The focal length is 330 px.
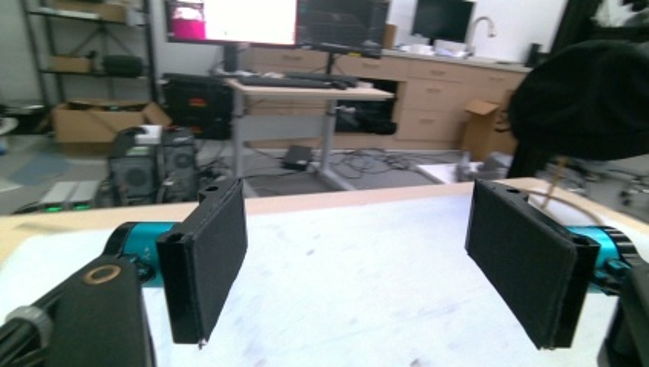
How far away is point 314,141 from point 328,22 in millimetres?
1098

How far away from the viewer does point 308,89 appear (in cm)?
152.9

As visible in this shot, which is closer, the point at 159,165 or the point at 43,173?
the point at 159,165

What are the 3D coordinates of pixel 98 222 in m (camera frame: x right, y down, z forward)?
(-0.265, 0.046, 0.387)

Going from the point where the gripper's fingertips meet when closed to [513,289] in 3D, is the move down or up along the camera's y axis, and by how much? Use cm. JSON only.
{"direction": "down", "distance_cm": 1.9}

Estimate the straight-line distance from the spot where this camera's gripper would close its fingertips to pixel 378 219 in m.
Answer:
0.348

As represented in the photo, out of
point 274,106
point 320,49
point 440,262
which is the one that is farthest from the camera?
point 274,106

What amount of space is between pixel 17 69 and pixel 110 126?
986 millimetres

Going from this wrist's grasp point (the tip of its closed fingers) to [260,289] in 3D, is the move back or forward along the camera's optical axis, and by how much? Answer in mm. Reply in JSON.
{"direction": "forward", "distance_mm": 189}

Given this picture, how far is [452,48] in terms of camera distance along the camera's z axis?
3.193 m

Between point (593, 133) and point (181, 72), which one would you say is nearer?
point (593, 133)

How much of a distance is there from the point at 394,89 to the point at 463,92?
0.700 m

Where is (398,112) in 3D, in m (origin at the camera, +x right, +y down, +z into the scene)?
(0.645, -0.621, 2.902)

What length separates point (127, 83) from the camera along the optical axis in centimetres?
264.2

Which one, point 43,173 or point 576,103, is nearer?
point 576,103

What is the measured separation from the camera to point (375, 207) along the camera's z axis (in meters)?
0.484

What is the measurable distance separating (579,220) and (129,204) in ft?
4.881

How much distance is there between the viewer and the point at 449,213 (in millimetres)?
494

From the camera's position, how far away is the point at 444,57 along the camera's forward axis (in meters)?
2.846

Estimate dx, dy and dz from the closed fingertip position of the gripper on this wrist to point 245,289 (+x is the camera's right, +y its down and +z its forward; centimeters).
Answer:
(-8.1, 8.9, 18.7)

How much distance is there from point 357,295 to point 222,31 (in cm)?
153.9

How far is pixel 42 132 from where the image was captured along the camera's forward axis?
7.838ft

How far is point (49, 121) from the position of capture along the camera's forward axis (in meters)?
2.388

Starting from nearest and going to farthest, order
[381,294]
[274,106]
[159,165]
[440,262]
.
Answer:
[381,294]
[440,262]
[159,165]
[274,106]

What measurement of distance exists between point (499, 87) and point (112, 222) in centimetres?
349.3

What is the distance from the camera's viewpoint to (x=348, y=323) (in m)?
0.277

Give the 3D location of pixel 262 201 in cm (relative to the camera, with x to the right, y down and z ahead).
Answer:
(-9.3, 2.6, 49.7)
